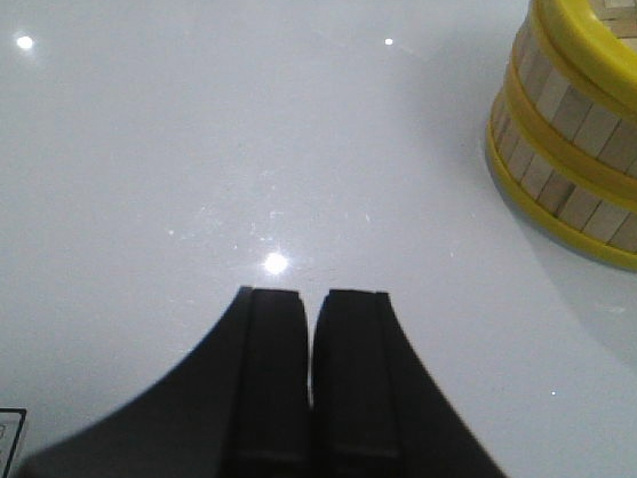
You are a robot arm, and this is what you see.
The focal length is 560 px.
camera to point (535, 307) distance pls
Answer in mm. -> Point (535, 307) sits about 375 mm away.
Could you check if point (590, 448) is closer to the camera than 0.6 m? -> Yes.
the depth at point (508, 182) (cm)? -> I'd estimate 42.2 cm.
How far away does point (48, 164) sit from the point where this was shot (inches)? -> It's roughly 17.0 in from the lens.
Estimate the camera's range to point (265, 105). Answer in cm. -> Point (265, 105) sits about 47.8 cm away.
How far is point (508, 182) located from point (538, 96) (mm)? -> Close to 77 mm.
